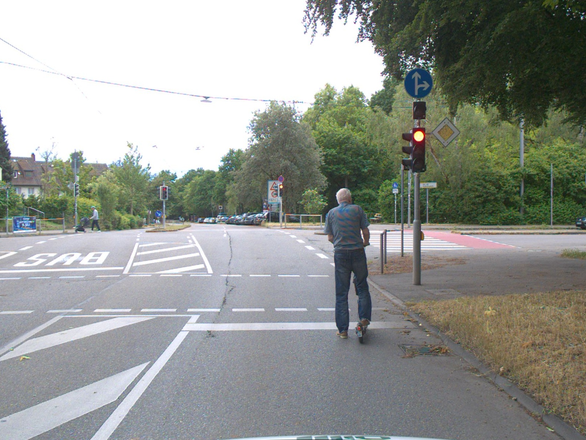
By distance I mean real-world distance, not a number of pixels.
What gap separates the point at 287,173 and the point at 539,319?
147ft

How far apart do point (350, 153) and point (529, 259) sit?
44059mm

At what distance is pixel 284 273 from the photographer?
48.5ft

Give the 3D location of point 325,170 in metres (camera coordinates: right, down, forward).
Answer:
(3.35, -4.91, 61.25)

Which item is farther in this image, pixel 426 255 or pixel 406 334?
pixel 426 255

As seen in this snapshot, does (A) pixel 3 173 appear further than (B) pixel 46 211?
Yes

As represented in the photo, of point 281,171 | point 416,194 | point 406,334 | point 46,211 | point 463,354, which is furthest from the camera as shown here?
point 281,171

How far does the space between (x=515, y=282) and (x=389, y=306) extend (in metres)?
3.59

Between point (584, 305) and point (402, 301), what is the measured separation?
3.44 meters

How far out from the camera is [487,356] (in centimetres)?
597

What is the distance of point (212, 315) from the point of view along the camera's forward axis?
29.2 feet

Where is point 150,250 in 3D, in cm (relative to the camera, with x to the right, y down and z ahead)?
(-509, 105, 2139)

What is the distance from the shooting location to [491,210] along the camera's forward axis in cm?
4207

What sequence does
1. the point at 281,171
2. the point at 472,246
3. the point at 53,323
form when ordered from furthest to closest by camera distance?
the point at 281,171 > the point at 472,246 > the point at 53,323

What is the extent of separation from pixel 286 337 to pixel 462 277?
680 centimetres

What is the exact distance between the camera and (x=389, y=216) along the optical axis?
48445 millimetres

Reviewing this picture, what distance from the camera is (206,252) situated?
20.4m

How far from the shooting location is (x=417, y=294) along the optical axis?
10.7 meters

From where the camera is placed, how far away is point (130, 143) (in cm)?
6232

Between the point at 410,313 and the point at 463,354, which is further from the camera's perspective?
the point at 410,313

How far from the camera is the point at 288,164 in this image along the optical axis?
50.2m

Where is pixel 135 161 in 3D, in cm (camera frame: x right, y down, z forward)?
(-1644, -578, 6241)

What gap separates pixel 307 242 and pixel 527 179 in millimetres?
24890
